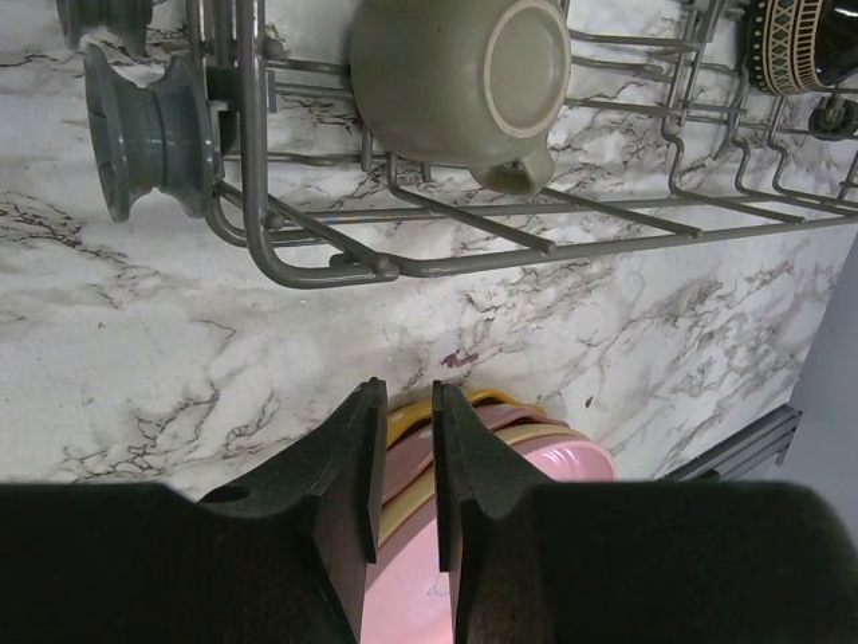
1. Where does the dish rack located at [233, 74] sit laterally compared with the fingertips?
3.1 cm left
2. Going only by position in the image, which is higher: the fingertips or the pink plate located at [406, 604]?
the fingertips
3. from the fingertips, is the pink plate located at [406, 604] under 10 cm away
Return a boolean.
false
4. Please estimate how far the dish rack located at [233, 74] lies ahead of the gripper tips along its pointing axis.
1.8 cm
